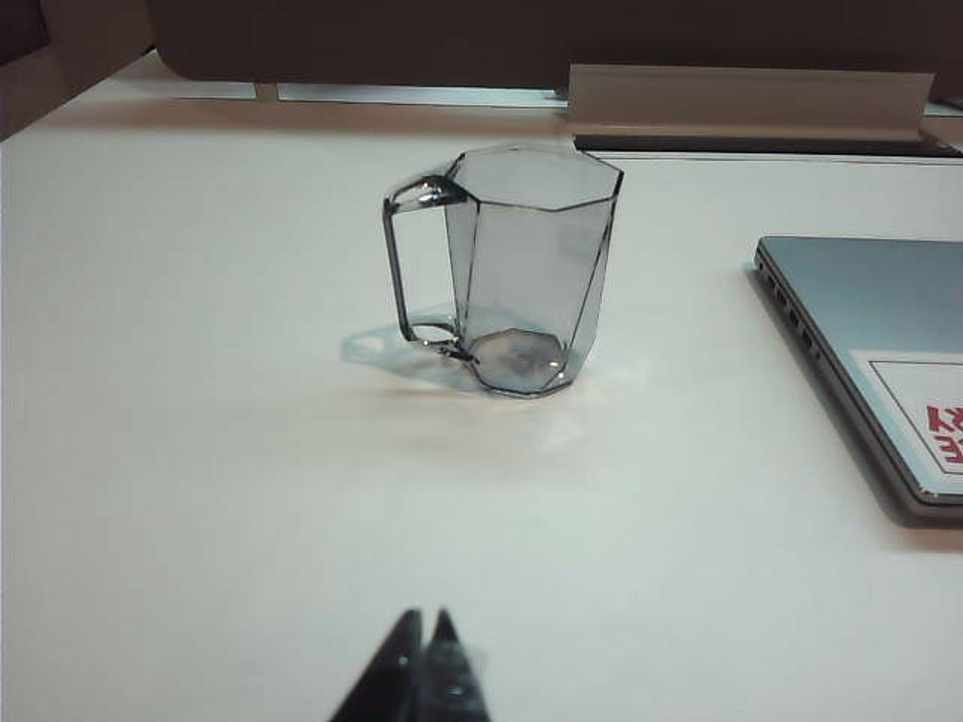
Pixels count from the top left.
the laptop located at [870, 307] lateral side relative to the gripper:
Right
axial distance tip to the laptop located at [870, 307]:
0.28 meters
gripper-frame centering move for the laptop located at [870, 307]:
Right by 0.21 meters / down by 0.08 meters
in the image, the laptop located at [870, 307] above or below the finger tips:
Above
